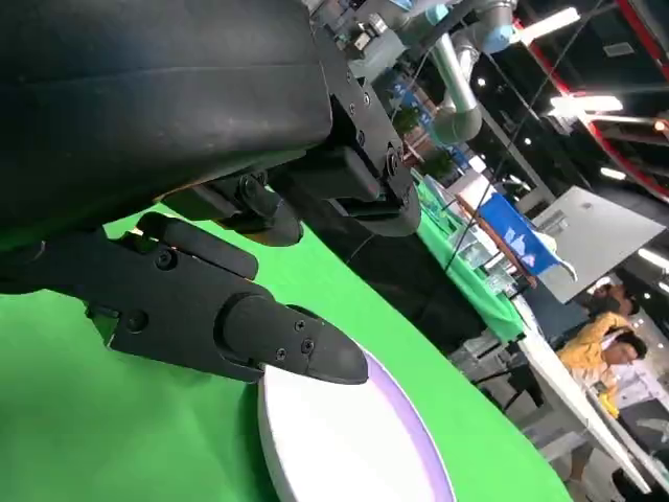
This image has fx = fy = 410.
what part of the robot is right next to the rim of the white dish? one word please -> finger
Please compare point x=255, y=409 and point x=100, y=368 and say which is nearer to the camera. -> Point x=100, y=368
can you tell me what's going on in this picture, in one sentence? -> a black robot hand is reaching over a white dish on a bright green surface, with a robot arm, a cluttered table and some people in the background of a tilted indoor view.
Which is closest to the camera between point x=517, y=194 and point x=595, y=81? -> Point x=595, y=81
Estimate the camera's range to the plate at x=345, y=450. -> 287 millimeters
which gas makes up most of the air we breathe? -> nitrogen
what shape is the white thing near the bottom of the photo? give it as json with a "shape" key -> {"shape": "round"}
